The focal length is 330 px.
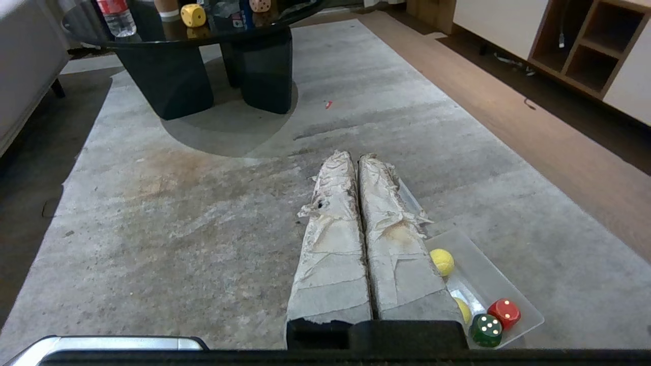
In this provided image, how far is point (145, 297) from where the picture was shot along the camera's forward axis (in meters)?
0.81

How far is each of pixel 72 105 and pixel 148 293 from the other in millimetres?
1254

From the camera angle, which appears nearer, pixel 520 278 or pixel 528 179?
pixel 520 278

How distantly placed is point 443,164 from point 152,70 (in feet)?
3.71

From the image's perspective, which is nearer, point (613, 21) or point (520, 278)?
point (520, 278)

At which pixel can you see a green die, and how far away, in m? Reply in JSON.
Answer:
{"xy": [486, 329], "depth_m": 0.662}

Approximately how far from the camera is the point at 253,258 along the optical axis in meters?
0.87

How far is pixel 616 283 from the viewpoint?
77.5 centimetres

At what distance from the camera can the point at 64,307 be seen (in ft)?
2.62

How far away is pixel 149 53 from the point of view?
119.6 cm

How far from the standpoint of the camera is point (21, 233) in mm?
981

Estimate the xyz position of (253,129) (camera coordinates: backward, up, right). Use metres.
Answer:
(-1.330, 0.226, -0.297)

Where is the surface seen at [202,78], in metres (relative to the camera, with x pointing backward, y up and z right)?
(-1.353, 0.442, -0.514)

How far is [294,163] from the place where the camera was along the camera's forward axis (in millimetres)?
1153

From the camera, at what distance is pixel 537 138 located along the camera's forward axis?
1.21m

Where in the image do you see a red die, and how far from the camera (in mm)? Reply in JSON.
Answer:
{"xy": [503, 313], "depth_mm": 683}

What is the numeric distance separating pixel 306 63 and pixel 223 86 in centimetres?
47.2

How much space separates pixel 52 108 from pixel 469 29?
2.14 metres

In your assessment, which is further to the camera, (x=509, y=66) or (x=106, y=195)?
(x=509, y=66)
